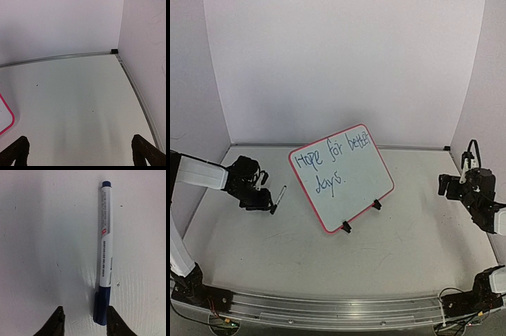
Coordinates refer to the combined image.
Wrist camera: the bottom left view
| fingertips → the marker at <105, 249> | 5.8 cm |
